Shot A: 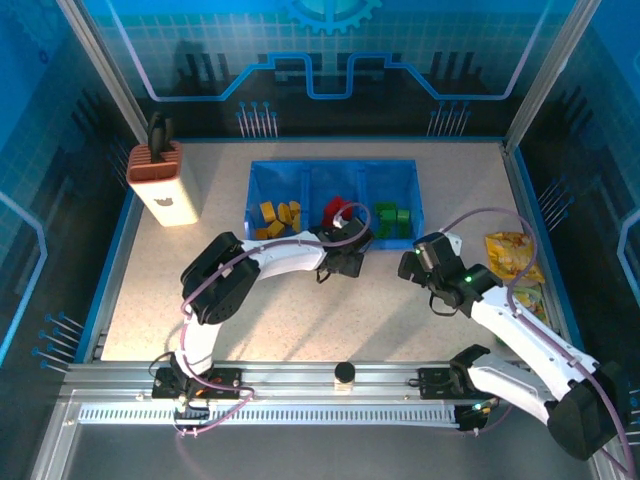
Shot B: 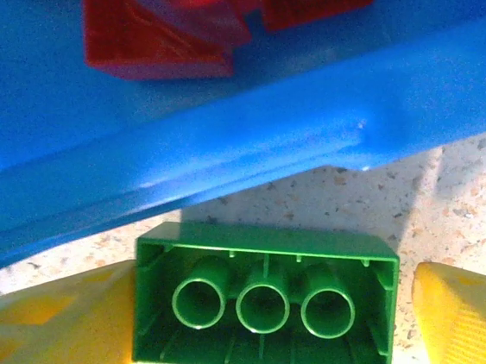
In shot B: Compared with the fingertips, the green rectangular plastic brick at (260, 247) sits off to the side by 0.5 centimetres to the left.
